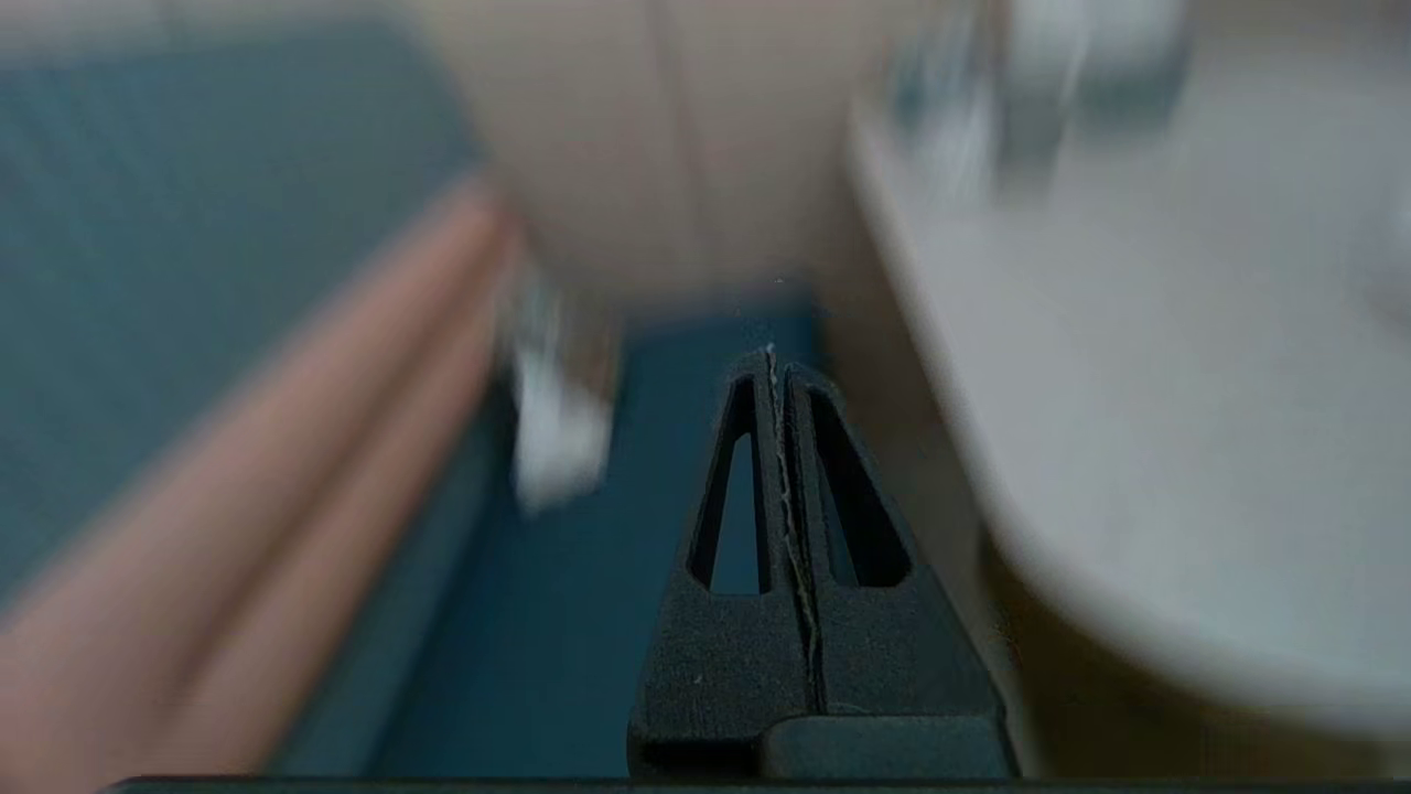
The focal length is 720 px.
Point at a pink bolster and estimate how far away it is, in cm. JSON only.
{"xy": [255, 495], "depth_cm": 63.9}
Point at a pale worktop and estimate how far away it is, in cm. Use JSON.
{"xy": [1159, 441], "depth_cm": 43.2}
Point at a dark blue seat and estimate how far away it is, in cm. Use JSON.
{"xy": [618, 617], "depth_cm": 84.8}
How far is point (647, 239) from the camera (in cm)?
153.4
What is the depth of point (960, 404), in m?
0.511
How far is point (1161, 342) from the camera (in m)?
0.516
